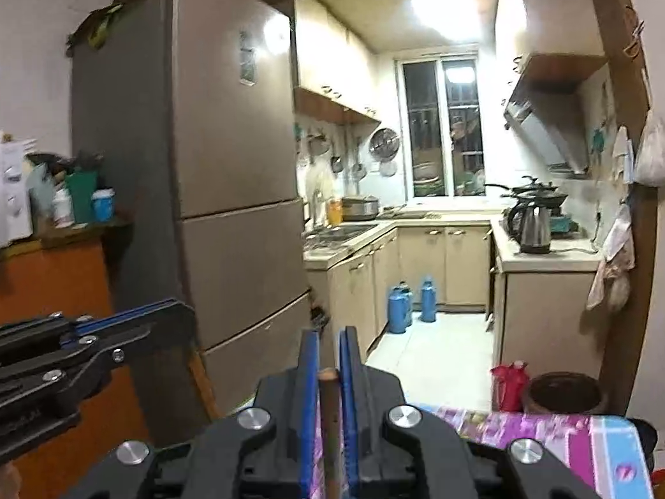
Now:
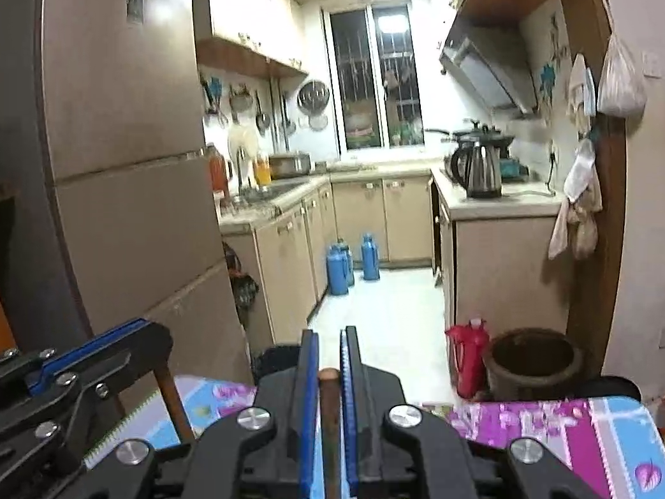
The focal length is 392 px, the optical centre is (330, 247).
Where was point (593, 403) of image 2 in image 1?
[593, 419]
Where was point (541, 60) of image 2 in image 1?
[593, 125]
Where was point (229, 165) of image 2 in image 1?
[306, 205]
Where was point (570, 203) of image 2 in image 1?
[607, 262]
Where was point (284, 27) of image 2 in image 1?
[360, 77]
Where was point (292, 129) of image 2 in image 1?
[363, 173]
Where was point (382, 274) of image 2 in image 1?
[439, 316]
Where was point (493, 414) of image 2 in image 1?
[517, 421]
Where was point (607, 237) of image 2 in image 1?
[637, 292]
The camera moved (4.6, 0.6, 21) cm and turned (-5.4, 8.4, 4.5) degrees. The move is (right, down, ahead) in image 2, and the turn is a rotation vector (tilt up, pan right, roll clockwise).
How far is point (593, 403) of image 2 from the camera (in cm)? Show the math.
Match in image 1: (593, 419)
Lens distortion: too large to triangulate
Estimated depth ≈ 43.1 cm
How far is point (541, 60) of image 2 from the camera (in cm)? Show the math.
Match in image 1: (593, 125)
Lens distortion: too large to triangulate
Estimated depth ≈ 152.8 cm
